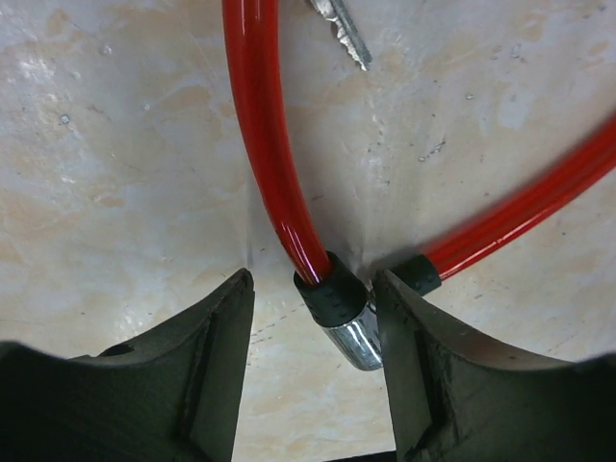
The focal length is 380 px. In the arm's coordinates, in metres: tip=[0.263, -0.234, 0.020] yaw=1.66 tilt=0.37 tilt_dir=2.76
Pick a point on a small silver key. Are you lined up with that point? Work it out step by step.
Small silver key: pixel (356, 50)
Spot straight below the gripper: (315, 279)
Error right in the image: about 0.015 m
Error up in the image: about 0.081 m
Image right, in the arm's axes = (cos(yaw), sin(yaw)) = (cos(1.66), sin(1.66)) = (-0.089, 0.996)
Image up, in the arm's axes = (-sin(yaw), cos(yaw)) = (-0.996, -0.089)
Move = error right * image right + error up * image up = 0.015 * (-0.089, 0.996) + 0.081 * (-0.996, -0.089) = (-0.082, 0.008) m
Goal = tip + move = (0.263, -0.234) + (-0.082, 0.008) = (0.181, -0.226) m
Length of the move = sqrt((-0.082)^2 + 0.008^2) = 0.082 m
Lined up (within 0.02 m)? 0.082 >= 0.02, so no
